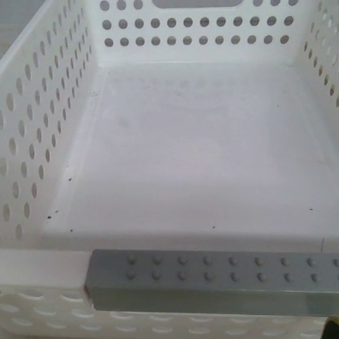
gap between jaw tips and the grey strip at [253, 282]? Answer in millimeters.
About 31 mm

